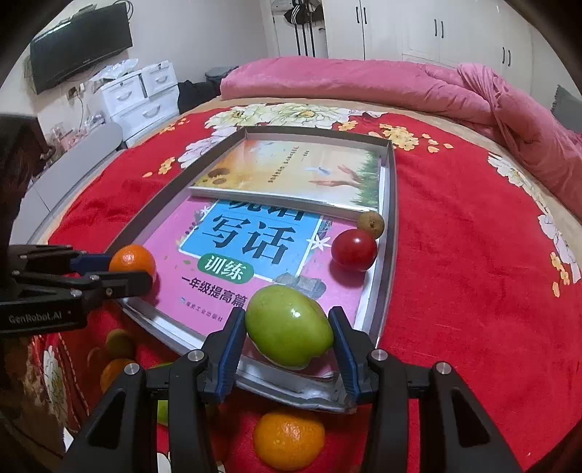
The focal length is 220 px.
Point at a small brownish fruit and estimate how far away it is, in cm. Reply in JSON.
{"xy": [370, 225], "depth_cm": 16.4}
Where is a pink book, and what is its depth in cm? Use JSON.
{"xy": [233, 269], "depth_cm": 16.9}
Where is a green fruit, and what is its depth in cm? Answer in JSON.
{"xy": [289, 326], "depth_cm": 9.3}
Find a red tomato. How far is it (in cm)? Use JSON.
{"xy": [354, 249], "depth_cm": 14.4}
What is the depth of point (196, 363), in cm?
6.8
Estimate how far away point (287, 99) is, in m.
0.549
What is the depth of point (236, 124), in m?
0.372
